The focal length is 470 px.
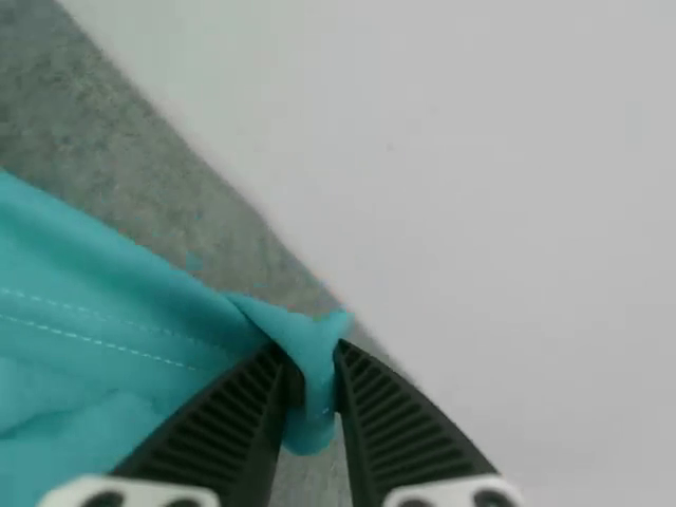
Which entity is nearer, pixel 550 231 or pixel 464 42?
pixel 464 42

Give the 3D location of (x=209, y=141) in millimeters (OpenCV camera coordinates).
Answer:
(-86, -70, 297)

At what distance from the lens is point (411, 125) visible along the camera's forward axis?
26.8cm

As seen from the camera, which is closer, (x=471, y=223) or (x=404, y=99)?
(x=404, y=99)

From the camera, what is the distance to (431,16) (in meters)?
0.229

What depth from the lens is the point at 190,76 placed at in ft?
0.921

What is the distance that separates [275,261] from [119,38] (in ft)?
0.519

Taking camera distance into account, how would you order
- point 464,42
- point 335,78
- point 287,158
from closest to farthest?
1. point 464,42
2. point 335,78
3. point 287,158

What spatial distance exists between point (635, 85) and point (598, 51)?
2.3 cm

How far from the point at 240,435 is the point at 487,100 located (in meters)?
0.213

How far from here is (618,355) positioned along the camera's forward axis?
1.051 ft

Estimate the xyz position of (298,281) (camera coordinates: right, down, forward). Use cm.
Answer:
(-3.6, 2.0, 33.7)

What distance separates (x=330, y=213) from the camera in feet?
1.057

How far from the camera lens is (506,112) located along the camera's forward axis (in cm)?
24.6

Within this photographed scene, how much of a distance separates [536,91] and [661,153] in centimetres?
6.8

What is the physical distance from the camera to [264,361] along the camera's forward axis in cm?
11.8

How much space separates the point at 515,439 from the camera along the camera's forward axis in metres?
0.419

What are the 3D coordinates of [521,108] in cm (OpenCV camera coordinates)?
(8.8, -7.4, 24.3)

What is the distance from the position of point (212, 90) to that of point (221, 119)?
1.8cm

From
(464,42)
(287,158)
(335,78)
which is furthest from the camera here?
(287,158)

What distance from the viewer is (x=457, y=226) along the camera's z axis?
0.301 m

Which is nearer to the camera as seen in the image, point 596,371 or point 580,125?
point 580,125

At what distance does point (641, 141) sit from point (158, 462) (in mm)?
248
